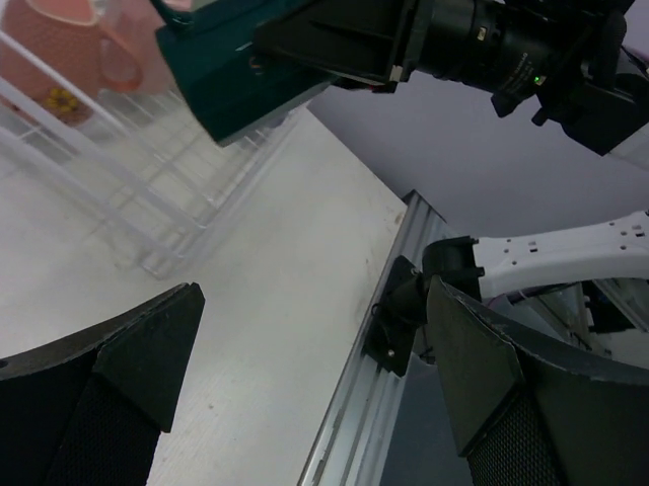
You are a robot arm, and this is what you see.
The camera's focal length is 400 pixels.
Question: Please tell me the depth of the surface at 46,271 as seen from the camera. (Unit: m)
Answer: It's 0.341 meters away.

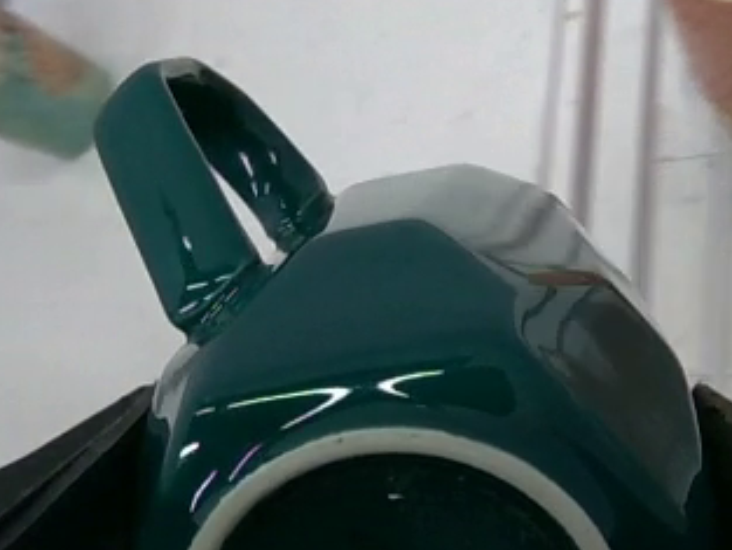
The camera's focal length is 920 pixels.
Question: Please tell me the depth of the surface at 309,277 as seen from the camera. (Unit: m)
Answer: It's 0.112 meters away.

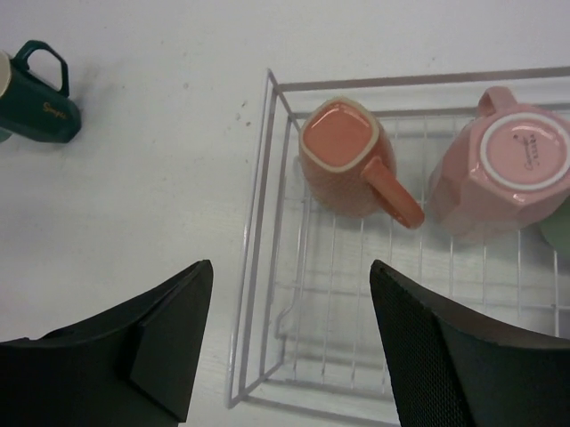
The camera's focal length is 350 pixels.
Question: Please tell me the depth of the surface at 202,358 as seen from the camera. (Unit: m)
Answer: It's 0.384 meters away.

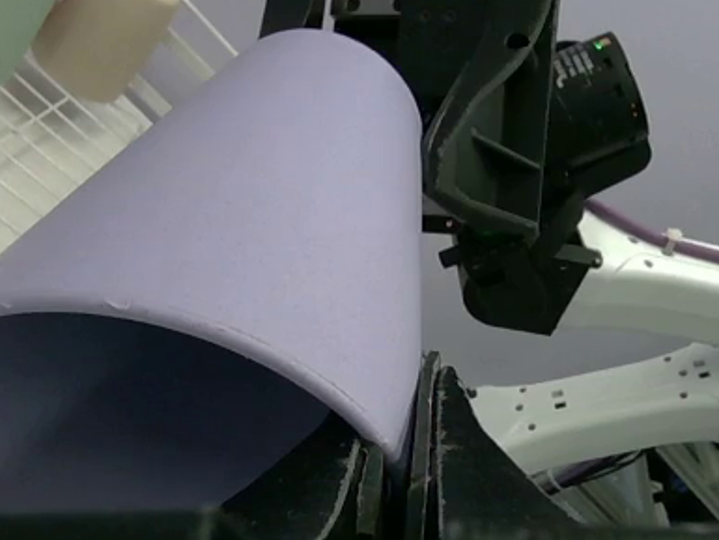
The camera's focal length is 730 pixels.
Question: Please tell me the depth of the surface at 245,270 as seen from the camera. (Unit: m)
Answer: It's 0.110 meters away.

